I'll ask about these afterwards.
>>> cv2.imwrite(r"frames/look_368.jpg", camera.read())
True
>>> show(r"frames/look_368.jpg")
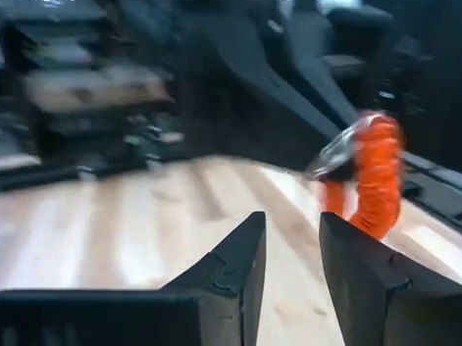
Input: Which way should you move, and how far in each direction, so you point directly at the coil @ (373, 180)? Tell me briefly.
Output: I'd say 2.2 cm right and 2.1 cm up.
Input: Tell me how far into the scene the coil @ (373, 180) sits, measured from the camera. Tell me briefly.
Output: Looks like 9.6 cm.
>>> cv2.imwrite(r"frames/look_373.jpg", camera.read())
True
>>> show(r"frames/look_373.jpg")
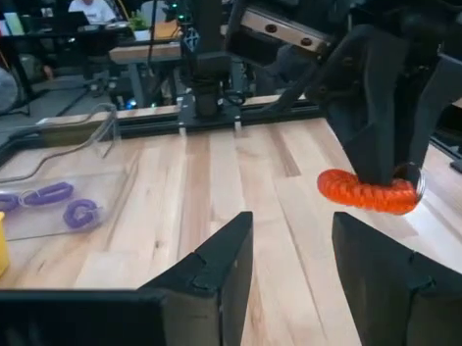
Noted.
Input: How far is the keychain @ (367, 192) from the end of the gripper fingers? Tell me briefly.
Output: Estimated at 5.6 cm.
